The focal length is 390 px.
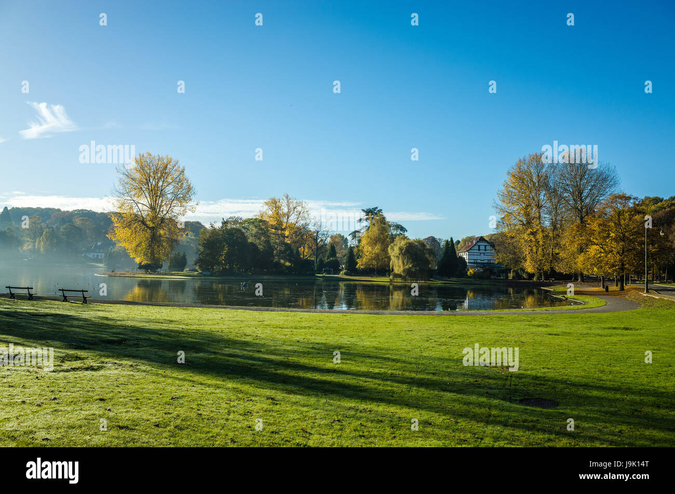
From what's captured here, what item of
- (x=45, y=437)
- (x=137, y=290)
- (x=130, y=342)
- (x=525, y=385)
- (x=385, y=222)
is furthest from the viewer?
(x=385, y=222)

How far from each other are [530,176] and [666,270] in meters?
23.6

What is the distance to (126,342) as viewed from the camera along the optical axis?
35.4ft

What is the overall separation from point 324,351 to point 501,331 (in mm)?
8043

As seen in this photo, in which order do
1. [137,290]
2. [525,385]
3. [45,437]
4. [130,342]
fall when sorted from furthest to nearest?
[137,290] → [130,342] → [525,385] → [45,437]

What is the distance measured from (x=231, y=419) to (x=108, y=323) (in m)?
10.5

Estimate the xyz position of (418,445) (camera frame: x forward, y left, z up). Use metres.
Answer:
(5.24, -1.08, -2.63)

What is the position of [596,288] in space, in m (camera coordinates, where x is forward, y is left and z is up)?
(41.44, -27.25, -4.31)

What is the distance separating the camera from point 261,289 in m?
39.9

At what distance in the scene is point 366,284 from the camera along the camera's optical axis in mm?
53125

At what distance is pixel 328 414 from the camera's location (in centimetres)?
623

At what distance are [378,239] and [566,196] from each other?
30.1 metres

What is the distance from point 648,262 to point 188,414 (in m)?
39.6

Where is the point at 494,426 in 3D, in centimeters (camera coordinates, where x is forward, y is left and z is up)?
(596, -237, -271)

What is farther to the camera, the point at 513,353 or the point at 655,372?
the point at 513,353

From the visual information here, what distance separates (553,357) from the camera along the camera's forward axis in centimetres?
1076

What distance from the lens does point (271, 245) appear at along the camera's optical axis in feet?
216

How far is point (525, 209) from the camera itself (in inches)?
2002

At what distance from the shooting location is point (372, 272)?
73.1m

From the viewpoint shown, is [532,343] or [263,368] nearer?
[263,368]

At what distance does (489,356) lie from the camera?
10.8 meters

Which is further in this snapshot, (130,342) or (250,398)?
(130,342)

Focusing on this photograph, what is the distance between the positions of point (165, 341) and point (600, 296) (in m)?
34.9
